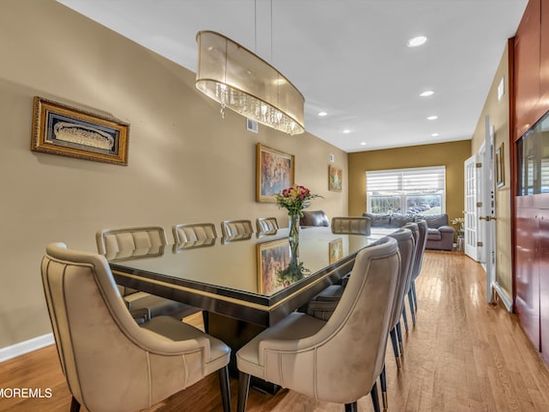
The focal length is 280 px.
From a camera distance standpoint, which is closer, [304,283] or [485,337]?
[304,283]

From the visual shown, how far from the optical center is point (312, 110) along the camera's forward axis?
4.96 meters

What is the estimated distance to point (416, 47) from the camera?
3.04 metres

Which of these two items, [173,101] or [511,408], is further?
[173,101]

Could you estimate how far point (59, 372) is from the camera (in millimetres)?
1811

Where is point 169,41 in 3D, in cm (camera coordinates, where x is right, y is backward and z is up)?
(-105, -280, 164)

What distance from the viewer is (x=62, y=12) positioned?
224 cm

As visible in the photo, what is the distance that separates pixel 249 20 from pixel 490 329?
3.43 meters

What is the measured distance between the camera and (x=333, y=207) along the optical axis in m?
7.68

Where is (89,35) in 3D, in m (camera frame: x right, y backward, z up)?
(-1.62, -2.43, 1.50)

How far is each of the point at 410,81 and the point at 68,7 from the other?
3841 millimetres

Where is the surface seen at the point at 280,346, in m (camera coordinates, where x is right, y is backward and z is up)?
(0.02, -1.09, -0.54)

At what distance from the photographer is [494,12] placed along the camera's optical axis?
250 centimetres

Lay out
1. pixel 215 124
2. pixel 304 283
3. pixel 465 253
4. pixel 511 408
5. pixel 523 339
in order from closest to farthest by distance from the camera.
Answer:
pixel 304 283 < pixel 511 408 < pixel 523 339 < pixel 215 124 < pixel 465 253

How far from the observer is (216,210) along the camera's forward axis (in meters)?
3.74

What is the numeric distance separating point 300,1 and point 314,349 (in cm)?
250

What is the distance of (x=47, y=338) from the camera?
2.19 meters

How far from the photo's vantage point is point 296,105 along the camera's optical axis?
241cm

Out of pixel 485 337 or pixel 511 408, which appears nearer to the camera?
pixel 511 408

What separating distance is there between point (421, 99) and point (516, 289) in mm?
3007

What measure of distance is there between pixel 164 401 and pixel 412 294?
88.2 inches

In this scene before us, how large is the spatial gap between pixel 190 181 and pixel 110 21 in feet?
5.52

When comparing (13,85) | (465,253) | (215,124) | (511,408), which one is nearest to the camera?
(511,408)
